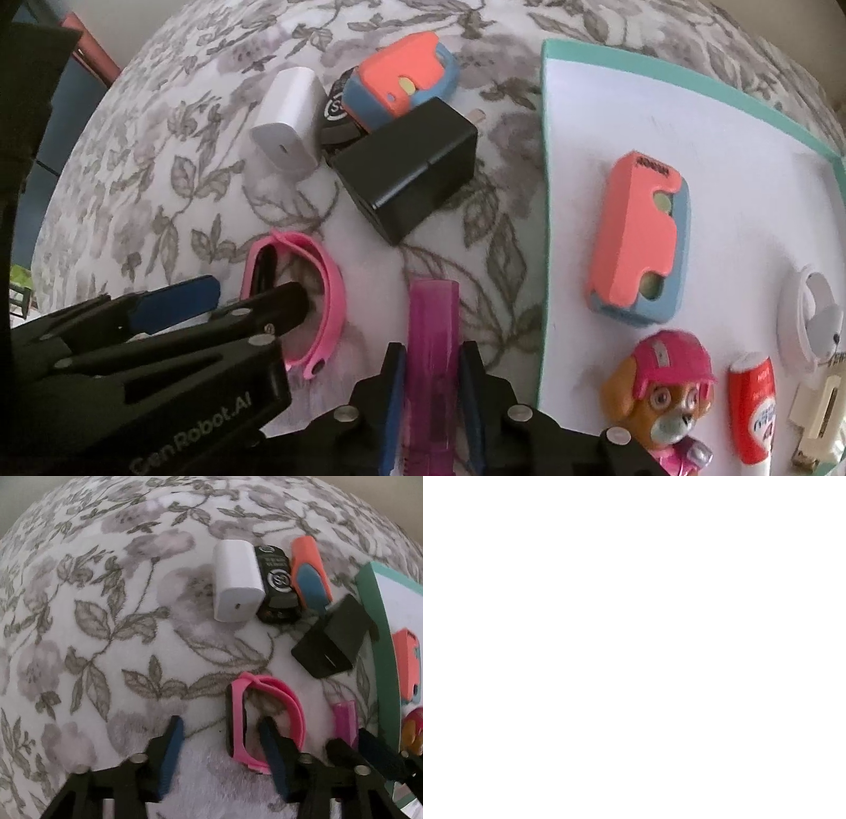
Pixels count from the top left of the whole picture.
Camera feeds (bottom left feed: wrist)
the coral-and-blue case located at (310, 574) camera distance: 4 inches.
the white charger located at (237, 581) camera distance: 4 inches.
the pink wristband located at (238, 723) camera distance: 4 inches.
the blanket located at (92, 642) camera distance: 5 inches.
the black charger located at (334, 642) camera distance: 4 inches.
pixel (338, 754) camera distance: 4 inches.
